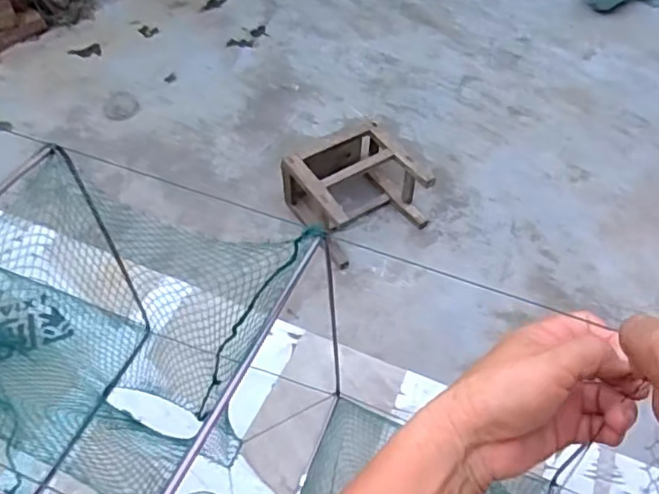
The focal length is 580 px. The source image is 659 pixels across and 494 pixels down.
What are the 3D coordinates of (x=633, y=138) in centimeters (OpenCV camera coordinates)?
(96.3, -34.3, 178.6)

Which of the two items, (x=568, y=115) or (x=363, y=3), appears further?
(x=363, y=3)

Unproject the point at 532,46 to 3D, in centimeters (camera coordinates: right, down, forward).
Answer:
(74.1, -73.0, 207.3)

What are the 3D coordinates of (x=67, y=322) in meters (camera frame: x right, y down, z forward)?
(-0.291, 0.084, 0.663)

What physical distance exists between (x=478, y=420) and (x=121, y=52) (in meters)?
2.189

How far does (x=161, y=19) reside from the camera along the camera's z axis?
225.2cm

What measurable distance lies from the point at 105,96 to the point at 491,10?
4.753 feet

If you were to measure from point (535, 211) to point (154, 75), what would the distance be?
53.55 inches

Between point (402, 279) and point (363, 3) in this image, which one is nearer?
point (402, 279)

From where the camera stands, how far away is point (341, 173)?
4.968 ft

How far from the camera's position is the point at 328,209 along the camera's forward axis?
141.9 centimetres

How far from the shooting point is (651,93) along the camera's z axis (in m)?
1.919

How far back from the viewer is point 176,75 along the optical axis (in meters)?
2.058

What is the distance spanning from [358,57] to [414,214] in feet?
2.511

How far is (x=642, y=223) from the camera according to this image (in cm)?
158.7

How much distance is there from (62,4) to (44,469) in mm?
2172

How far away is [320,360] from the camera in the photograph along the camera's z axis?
2.041 ft

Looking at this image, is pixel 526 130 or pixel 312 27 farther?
pixel 312 27

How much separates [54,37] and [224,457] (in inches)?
86.48

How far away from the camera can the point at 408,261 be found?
5.039 feet

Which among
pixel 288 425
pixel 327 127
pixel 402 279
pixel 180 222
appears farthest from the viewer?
pixel 327 127

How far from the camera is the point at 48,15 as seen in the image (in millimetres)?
2243

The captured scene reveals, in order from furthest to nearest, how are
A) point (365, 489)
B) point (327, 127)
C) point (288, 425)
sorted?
point (327, 127) → point (288, 425) → point (365, 489)
